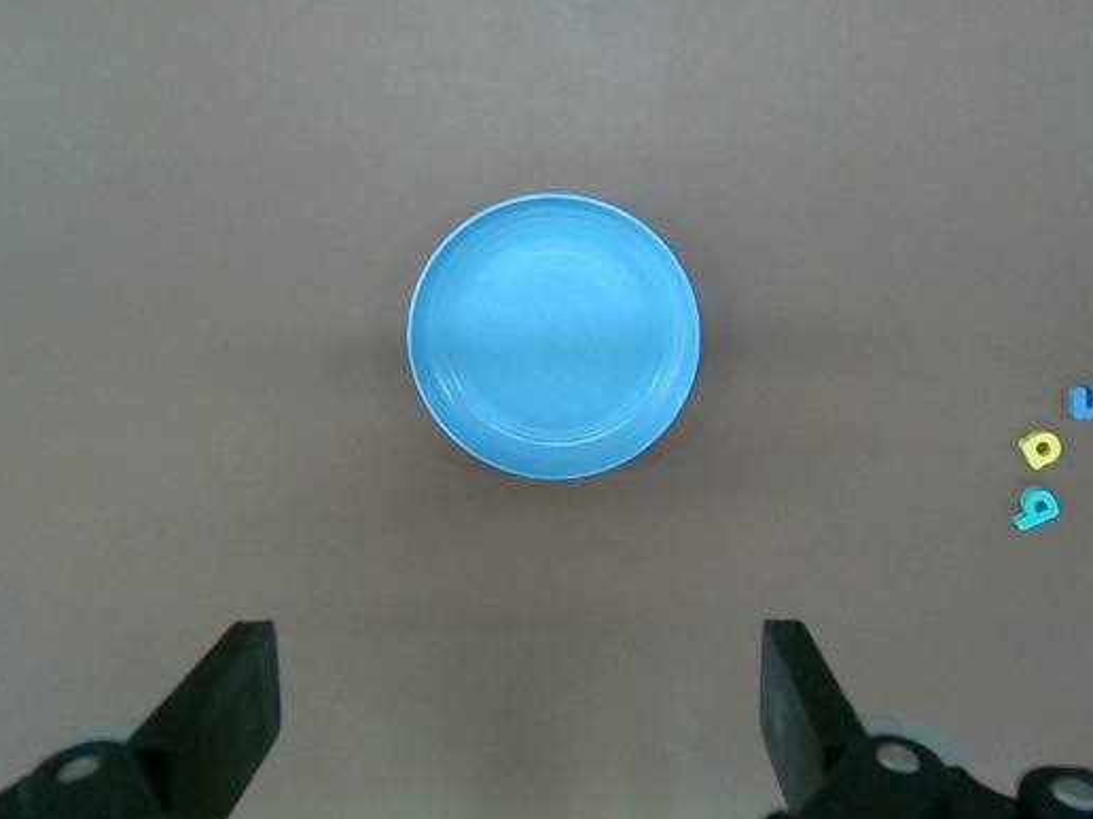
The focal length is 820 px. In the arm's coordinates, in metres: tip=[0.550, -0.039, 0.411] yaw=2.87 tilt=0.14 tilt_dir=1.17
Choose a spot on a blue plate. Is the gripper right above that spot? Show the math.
Blue plate: pixel (556, 314)
Where the gripper would land: (569, 286)
Gap right in the picture: about -0.010 m
Gap up in the picture: about -0.019 m
Picture right, in the arm's axes = (cos(yaw), sin(yaw)) = (cos(2.87), sin(2.87)) = (-0.963, 0.268)
Picture up, in the arm's axes = (-sin(yaw), cos(yaw)) = (-0.268, -0.963)
Move = gap right * picture right + gap up * picture up = -0.010 * (-0.963, 0.268) + (-0.019) * (-0.268, -0.963) = (0.015, 0.016) m
Goal = tip + move = (0.550, -0.039) + (0.015, 0.016) = (0.565, -0.023) m
Length of the move = sqrt(0.015^2 + 0.016^2) = 0.022 m
Lined up (within 0.02 m)? 0.022 >= 0.02, so no
